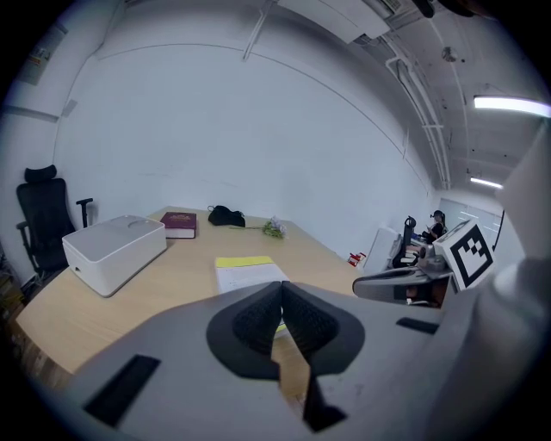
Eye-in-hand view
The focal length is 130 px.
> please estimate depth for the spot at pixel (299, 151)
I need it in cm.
99.0 centimeters.
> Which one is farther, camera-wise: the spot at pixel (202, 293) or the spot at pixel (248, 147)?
The spot at pixel (248, 147).
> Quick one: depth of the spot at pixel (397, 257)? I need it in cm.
156.8 centimeters.
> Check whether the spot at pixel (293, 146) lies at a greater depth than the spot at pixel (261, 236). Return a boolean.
True
